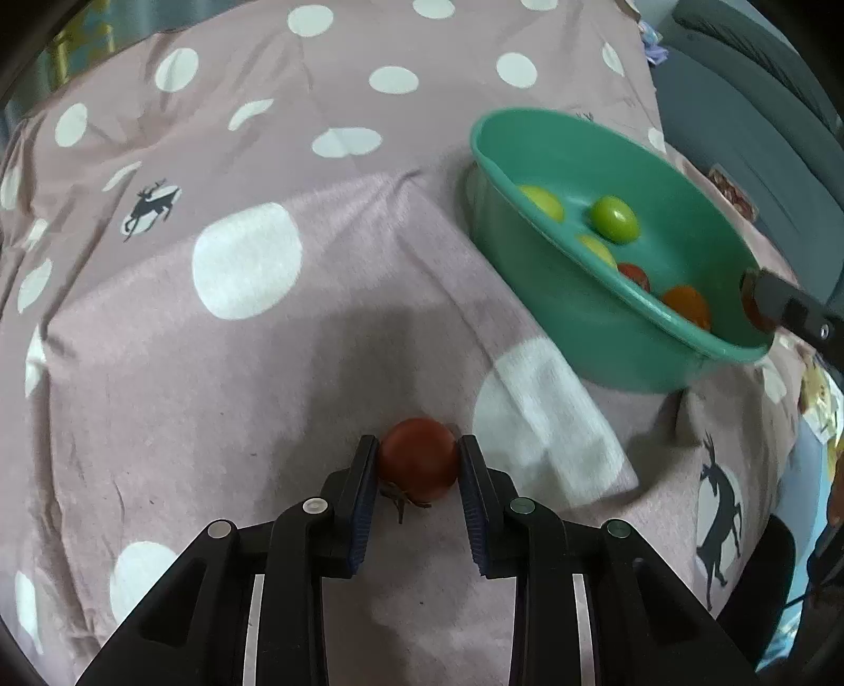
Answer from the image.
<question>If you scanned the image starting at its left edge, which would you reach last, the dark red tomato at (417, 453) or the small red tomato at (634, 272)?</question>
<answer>the small red tomato</answer>
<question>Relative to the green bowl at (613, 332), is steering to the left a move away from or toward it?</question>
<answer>away from</answer>
